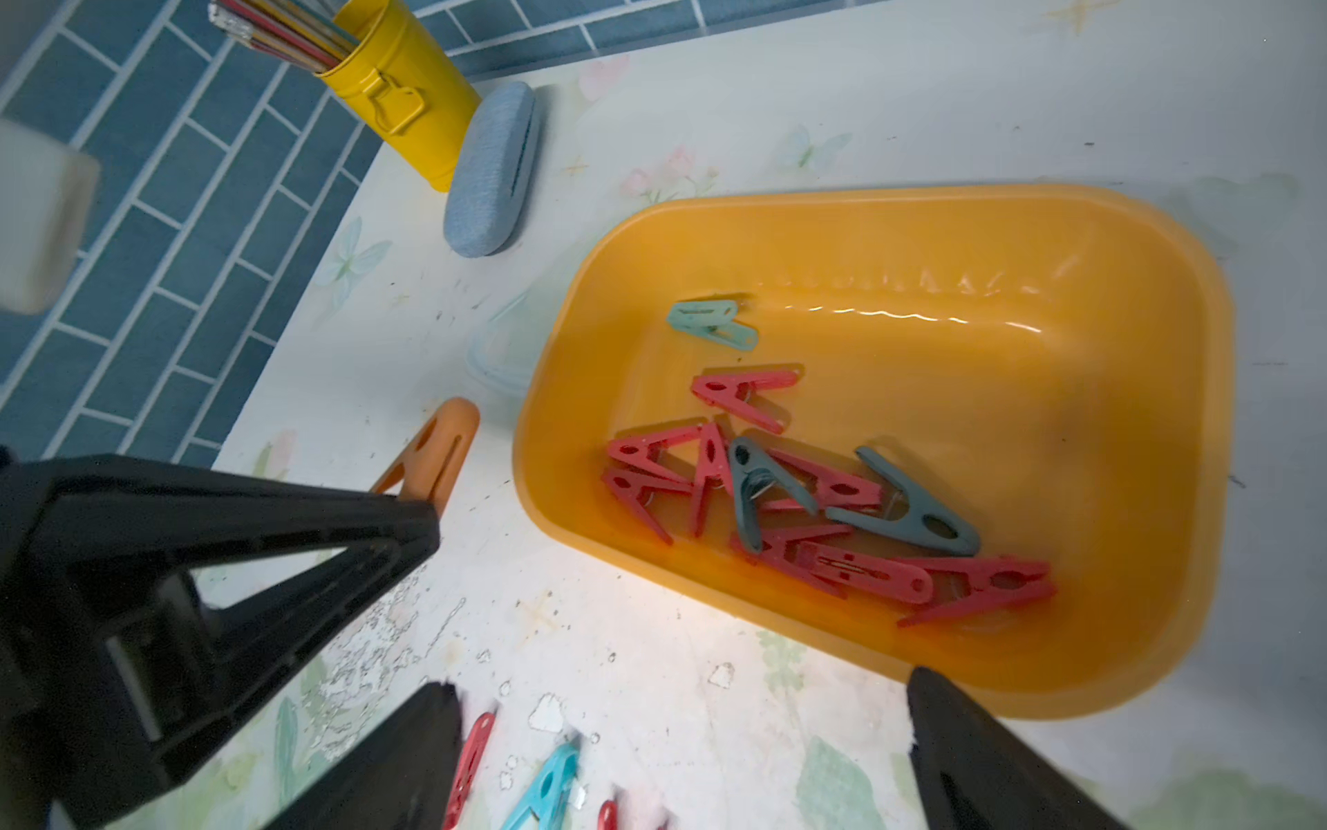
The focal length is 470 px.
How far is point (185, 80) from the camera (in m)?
0.46
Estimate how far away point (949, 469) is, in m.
0.21
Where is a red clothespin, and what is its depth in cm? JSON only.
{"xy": [726, 390], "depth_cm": 25.2}
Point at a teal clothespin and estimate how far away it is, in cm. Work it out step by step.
Pixel: (702, 318)
Opposite edges: (673, 306), (756, 331)
Size in the image = sqrt((756 - 673)**2 + (331 - 306)**2) = 87 px
Actual size ~ 5.2 cm
Distance from the camera = focal length * actual size / size in the image = 470 * 5.2 / 87 = 28.1 cm
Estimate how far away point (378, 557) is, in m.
0.14
